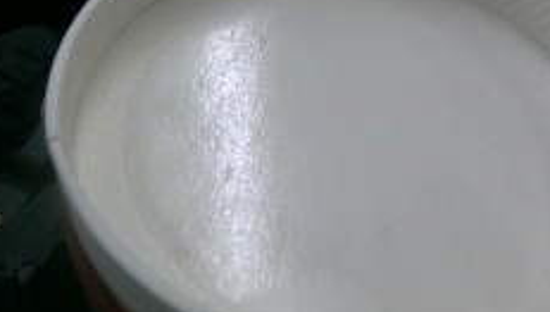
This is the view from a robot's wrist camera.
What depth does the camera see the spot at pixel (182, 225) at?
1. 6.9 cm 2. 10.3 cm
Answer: 1
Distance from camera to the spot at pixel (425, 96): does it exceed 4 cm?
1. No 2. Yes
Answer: 2
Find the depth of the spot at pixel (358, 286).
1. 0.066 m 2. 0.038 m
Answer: 1
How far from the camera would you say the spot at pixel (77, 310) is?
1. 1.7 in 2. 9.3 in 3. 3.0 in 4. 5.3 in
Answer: 3
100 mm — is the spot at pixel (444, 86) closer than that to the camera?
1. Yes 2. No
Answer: 1
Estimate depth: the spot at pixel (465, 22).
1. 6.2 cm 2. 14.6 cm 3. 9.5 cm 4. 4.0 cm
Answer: 3
